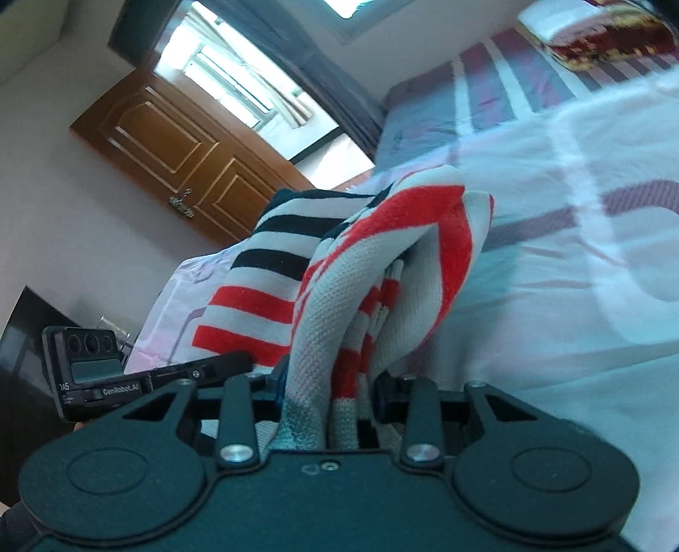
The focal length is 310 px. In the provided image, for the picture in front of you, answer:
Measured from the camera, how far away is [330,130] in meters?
3.133

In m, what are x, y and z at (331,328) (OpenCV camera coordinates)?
(-0.001, 0.013, 0.099)

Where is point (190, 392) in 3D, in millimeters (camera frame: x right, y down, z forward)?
(-42, 31, 81)

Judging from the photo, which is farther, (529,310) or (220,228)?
(220,228)

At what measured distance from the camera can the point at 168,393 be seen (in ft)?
0.266

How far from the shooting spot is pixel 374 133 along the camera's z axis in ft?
5.100

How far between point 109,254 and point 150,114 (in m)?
0.963

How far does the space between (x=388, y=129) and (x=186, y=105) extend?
154.1 cm

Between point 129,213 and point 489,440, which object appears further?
point 129,213

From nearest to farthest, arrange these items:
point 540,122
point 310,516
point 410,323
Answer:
point 310,516
point 410,323
point 540,122

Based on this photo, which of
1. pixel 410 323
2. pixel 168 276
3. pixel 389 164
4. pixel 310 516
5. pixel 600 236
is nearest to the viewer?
pixel 310 516

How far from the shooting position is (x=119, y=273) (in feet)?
5.122

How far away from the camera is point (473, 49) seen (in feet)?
3.510

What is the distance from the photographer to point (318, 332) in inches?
3.91

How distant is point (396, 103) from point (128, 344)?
71.87 inches

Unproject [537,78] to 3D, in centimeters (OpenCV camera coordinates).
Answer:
(63.8, -65.5, 66.7)

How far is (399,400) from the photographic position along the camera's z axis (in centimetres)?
9.3

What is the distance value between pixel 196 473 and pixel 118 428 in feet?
0.088

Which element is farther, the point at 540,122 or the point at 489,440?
the point at 540,122

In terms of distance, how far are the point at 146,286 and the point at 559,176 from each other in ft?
6.493

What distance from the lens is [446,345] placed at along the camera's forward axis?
19.2 cm

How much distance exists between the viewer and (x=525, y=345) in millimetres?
153

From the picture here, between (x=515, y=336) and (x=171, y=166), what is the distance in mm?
2077
